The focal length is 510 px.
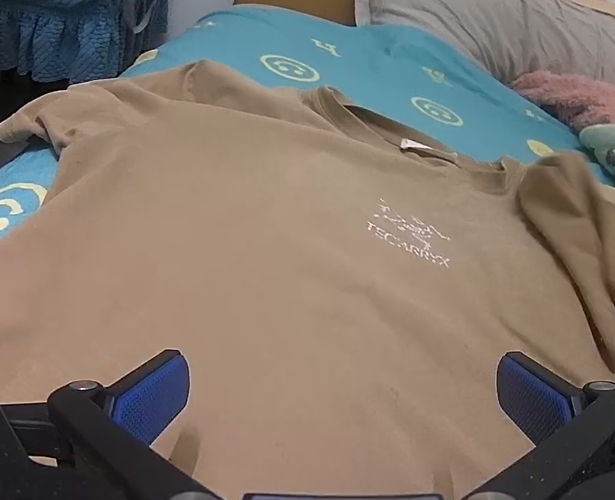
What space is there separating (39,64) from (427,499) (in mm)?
988

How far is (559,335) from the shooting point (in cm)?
30.2

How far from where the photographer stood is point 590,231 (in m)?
0.359

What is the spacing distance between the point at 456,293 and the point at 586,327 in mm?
106

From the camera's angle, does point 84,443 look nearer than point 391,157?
Yes

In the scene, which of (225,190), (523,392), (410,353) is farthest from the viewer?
(225,190)

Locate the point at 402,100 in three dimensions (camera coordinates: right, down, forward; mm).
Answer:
(120, -192, 626)

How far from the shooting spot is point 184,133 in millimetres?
363

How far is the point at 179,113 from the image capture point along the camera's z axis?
15.15 inches

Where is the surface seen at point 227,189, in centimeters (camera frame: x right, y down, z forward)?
(-5.2, -3.8, 32.4)

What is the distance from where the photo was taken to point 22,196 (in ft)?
0.952

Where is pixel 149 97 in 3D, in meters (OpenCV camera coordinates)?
(-0.130, -0.123, 0.390)

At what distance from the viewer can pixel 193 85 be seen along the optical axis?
16.47 inches

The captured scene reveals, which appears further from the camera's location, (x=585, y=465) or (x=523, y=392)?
(x=523, y=392)

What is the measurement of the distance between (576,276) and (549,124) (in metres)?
0.597

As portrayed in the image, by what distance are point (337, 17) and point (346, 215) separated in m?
0.751

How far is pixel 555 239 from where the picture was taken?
1.223 feet

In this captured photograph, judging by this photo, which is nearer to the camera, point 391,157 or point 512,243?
point 512,243

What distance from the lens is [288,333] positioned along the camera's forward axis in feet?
0.808

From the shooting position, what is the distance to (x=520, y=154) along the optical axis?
0.630m

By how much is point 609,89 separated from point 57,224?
93.1 cm

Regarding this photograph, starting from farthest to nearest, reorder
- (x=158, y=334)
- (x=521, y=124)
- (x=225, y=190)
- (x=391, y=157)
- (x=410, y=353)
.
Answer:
(x=521, y=124) > (x=391, y=157) > (x=225, y=190) > (x=410, y=353) > (x=158, y=334)

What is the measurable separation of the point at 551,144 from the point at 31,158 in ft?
2.375
